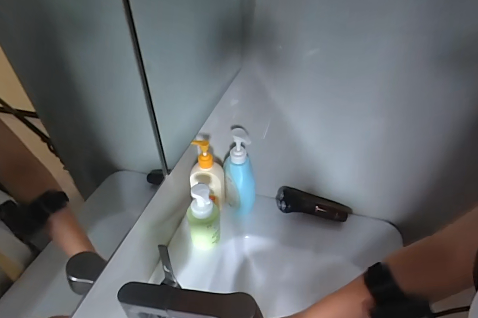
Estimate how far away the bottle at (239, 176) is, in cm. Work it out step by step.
Opposite edges: (235, 125), (241, 215)
Physical size: about 20.2 cm
Size in the image = sqrt((241 - 235)^2 + (215 - 125)^2) = 90 px
Focal length: about 300 px
Distance = focal length * physical size / size in the image = 300 * 20.2 / 90 = 67.3 cm
